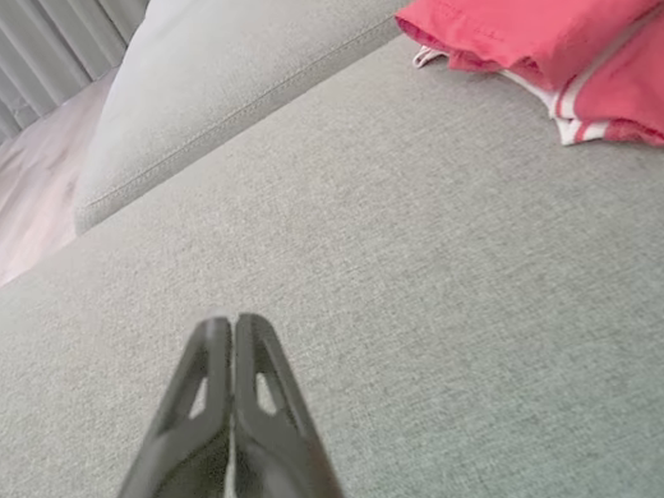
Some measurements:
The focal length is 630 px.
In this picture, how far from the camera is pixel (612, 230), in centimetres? The depth is 21.6 cm.
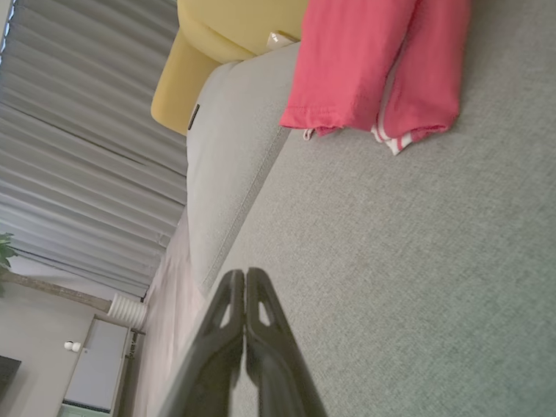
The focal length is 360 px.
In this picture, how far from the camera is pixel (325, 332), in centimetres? The depth is 21.2 cm.
